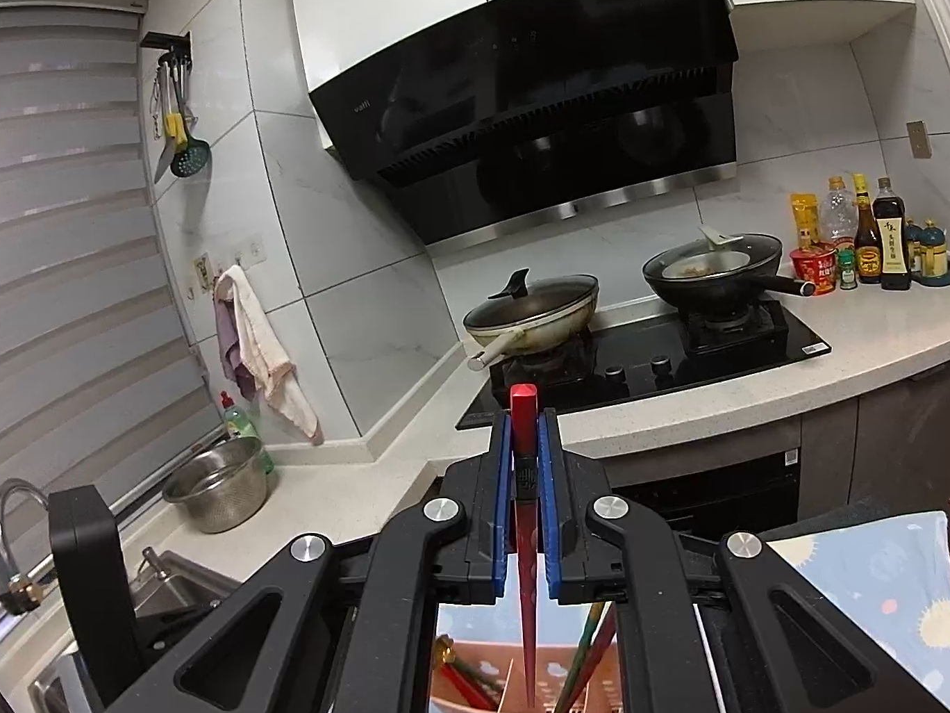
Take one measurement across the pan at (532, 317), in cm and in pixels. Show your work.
True size ≈ 29.6 cm
Edge pixels: (467, 329), (598, 290)
Size in the image = √((598 − 467)² + (329 − 290)²) = 137 px
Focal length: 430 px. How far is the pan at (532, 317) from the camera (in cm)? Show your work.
Depth = focal length × true size / size in the image = 430 × 29.6 / 137 = 92.9 cm
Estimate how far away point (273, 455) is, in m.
0.887
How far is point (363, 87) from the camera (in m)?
0.776
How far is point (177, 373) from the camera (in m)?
0.810
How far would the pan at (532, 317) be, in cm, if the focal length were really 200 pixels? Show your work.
Depth = focal length × true size / size in the image = 200 × 29.6 / 137 = 43.2 cm
